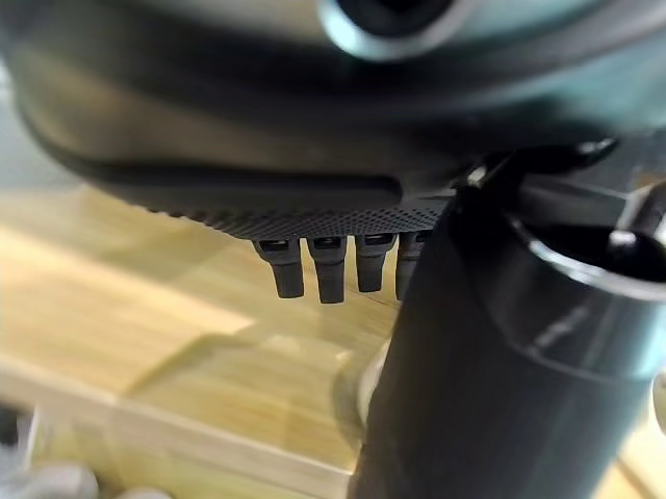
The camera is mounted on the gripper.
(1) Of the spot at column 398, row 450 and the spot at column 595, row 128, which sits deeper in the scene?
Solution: The spot at column 398, row 450.
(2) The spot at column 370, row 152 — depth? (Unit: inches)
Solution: 2.2 inches.
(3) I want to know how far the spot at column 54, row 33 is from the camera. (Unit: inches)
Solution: 1.7 inches.
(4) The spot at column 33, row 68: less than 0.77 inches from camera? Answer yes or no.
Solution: No.
